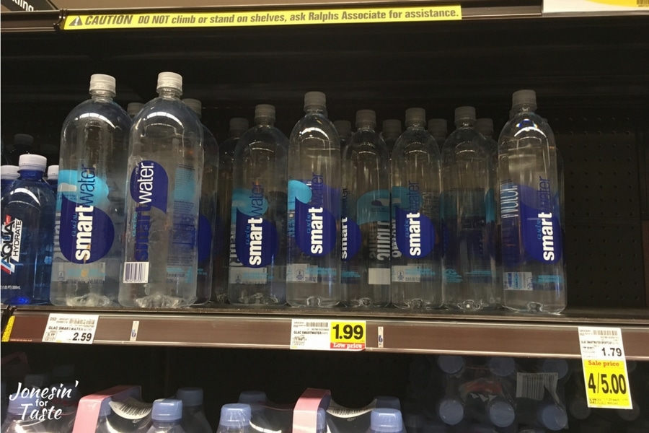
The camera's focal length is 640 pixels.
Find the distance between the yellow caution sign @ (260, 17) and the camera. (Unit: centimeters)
The camera is 81.8 cm from the yellow caution sign @ (260, 17).
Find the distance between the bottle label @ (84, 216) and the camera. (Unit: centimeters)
The camera is 86.2 cm from the bottle label @ (84, 216).
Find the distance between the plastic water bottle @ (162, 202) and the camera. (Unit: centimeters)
The camera is 85.7 cm from the plastic water bottle @ (162, 202).
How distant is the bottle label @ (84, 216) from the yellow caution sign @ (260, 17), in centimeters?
Just about 35.5 cm.
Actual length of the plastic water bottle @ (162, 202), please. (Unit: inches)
12.6 in end to end.
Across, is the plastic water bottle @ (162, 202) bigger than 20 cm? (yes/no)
No
